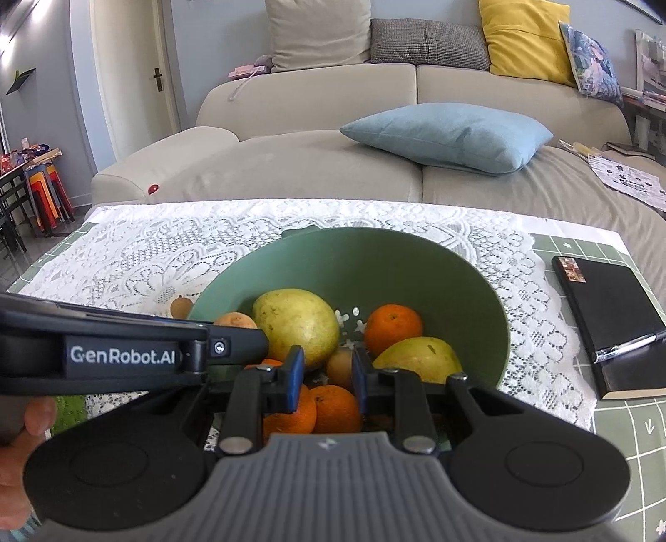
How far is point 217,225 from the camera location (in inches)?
19.20

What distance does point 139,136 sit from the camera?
2198mm

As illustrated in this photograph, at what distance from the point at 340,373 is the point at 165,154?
1.048 m

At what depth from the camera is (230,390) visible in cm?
9.0

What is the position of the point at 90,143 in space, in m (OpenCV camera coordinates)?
(-1.790, -1.036, 1.672)

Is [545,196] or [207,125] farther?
[207,125]

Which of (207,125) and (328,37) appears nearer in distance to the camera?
(328,37)

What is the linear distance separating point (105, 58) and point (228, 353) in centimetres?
287.3

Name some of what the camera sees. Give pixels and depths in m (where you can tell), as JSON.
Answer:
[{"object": "bowl", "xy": [375, 259], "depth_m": 0.254}, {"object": "pen", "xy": [628, 346]}, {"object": "small brown fruit", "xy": [339, 367], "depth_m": 0.210}]

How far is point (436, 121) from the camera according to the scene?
58.4 cm

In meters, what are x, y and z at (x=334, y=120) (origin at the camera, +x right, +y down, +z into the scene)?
(0.025, -0.618, 1.097)

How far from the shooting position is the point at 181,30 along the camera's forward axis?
1.150 meters

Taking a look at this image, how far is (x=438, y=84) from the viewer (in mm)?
956

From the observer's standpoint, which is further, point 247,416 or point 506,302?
point 506,302

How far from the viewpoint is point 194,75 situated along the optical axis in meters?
1.310

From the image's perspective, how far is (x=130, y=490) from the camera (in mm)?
35

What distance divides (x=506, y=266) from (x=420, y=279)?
6.81 inches

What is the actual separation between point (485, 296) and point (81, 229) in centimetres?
85.5
